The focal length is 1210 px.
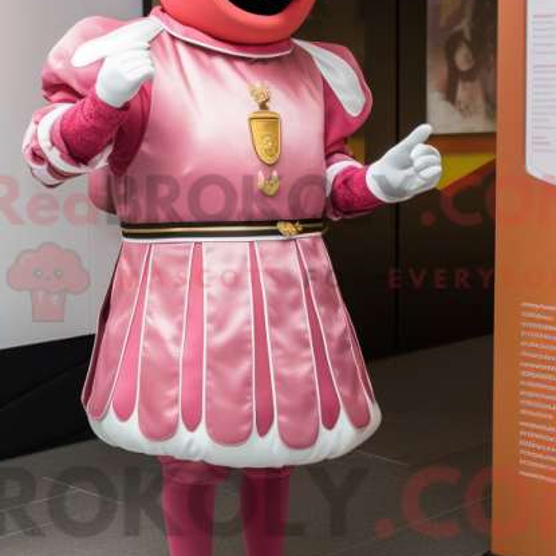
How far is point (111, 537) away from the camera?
3.46m

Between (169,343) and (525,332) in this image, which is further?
(525,332)

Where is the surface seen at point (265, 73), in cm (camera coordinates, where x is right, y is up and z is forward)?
(-2, 42, 245)

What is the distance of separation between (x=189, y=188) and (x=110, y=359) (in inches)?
15.3

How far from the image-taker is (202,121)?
2354 mm

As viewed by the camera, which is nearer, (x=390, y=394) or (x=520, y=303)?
(x=520, y=303)

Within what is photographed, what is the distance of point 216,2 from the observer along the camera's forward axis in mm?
2362

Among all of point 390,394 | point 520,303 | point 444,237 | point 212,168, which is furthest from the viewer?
point 444,237

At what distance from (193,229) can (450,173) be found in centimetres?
392

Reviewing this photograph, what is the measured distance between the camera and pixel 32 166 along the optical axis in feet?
7.86

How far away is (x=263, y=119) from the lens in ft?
7.84

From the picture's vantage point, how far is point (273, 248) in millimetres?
2409

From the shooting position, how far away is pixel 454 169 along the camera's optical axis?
6.14 m

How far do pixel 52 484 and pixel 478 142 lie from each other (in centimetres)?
320

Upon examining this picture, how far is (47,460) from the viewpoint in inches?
166

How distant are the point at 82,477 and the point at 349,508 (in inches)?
35.9

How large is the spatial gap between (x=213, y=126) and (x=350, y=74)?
45cm

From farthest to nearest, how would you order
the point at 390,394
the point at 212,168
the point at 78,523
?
1. the point at 390,394
2. the point at 78,523
3. the point at 212,168

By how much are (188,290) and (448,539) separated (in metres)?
1.46

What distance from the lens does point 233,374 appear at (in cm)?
234

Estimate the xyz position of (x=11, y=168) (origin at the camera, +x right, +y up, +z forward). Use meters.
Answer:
(-0.93, 0.38, 4.17)

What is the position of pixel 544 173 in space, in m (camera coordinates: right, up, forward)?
(0.64, 0.25, 2.92)

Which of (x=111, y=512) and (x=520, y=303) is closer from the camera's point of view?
(x=520, y=303)
